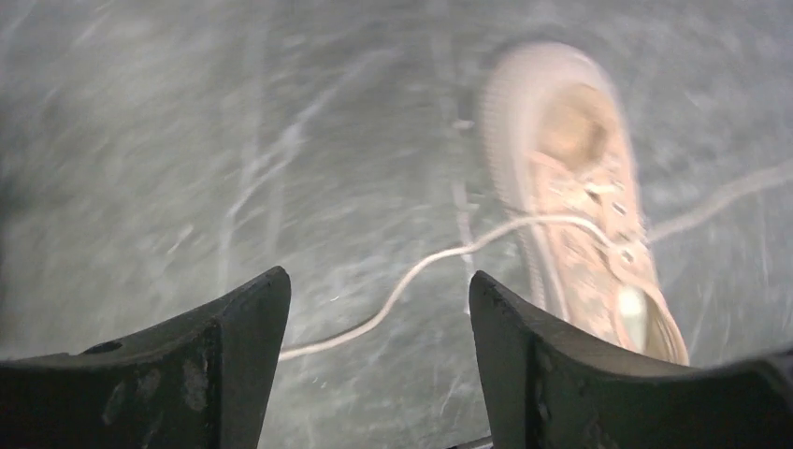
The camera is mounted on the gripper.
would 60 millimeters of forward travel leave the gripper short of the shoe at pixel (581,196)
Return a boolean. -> true
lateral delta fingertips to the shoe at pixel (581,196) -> right by 127 millimeters
